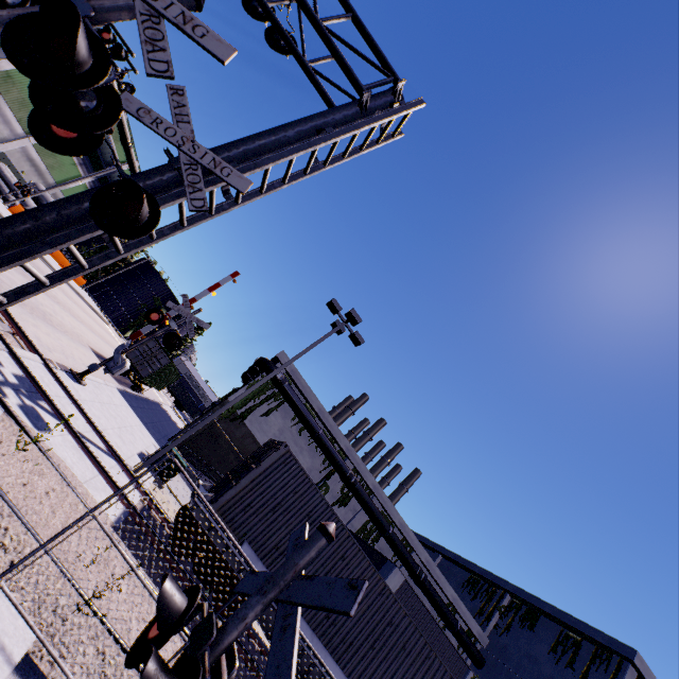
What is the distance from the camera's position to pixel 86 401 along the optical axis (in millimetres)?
11875

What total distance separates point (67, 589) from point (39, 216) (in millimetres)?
4808

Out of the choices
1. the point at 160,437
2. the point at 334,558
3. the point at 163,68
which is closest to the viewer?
the point at 163,68

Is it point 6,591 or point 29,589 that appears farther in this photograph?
point 29,589

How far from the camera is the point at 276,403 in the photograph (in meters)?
28.1

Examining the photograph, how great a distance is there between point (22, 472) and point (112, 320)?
70311 millimetres

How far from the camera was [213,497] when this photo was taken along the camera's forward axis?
994cm

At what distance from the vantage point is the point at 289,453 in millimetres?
10375

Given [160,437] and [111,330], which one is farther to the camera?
[111,330]

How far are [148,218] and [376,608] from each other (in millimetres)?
11985

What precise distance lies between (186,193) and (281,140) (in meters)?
2.04

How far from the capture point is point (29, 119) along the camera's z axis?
147 inches

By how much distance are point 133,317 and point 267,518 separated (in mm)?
68711

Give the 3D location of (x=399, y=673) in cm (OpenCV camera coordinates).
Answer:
(179, 996, 1013)

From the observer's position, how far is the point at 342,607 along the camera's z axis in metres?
1.42

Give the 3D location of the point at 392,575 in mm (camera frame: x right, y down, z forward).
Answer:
(3108, 13971, 20094)

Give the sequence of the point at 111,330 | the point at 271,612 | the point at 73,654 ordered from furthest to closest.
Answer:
the point at 111,330
the point at 271,612
the point at 73,654

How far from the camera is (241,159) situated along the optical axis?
16.9 feet

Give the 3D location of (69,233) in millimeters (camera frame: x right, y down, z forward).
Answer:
(-3077, -1203, 3869)

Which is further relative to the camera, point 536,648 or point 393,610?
point 536,648

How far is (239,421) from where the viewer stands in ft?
87.7

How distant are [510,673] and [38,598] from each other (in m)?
36.7

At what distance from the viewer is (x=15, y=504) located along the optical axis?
187 inches
